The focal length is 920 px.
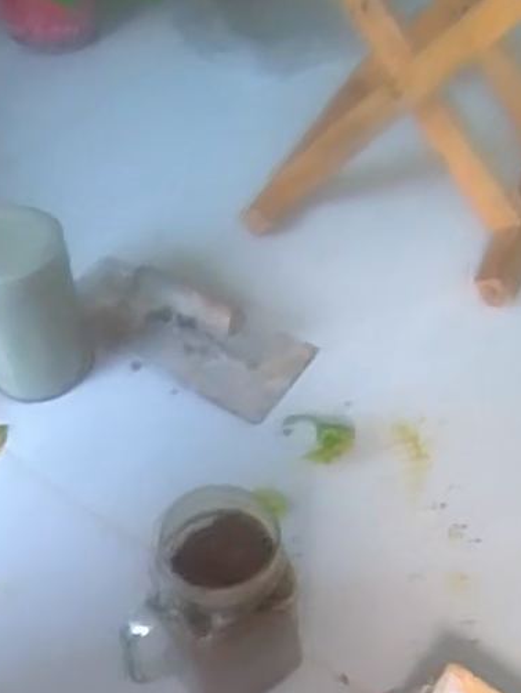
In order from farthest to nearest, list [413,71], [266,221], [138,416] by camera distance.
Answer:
[266,221] → [413,71] → [138,416]

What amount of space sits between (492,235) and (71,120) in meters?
0.59

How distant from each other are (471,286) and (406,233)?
0.277ft

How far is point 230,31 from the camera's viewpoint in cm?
116.2

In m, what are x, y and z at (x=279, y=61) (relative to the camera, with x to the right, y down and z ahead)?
(0.025, -0.367, 1.167)

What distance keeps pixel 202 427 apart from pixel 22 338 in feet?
0.50

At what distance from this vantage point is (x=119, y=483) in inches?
26.69

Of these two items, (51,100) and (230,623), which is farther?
(51,100)

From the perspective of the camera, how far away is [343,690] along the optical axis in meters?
0.58

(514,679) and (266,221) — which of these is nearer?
(514,679)

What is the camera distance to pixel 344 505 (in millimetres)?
669

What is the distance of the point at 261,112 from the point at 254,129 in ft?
0.09

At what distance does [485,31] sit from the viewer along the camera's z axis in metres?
0.74

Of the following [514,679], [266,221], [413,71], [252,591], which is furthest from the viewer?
[266,221]

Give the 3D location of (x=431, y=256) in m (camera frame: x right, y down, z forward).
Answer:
(0.158, -0.084, 0.844)

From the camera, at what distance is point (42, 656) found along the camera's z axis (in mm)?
600

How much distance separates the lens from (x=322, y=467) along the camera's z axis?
68.4 centimetres

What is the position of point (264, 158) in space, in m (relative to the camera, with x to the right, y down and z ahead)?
(0.005, -0.239, 1.156)

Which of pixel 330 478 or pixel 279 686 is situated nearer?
pixel 279 686

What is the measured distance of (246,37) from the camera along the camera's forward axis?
3.794ft

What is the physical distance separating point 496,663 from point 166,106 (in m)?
0.80

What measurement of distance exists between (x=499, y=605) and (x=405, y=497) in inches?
3.91

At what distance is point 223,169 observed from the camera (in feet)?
3.73
